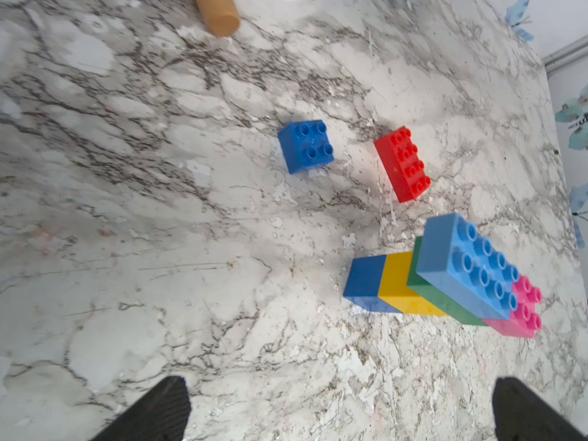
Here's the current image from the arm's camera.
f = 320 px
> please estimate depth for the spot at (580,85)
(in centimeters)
64.7 centimeters
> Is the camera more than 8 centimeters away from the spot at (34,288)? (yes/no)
yes
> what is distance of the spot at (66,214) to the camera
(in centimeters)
17.4 centimeters
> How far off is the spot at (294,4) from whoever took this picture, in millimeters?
275 millimeters
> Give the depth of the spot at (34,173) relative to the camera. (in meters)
0.170 meters
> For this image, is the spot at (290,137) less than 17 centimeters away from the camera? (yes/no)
no
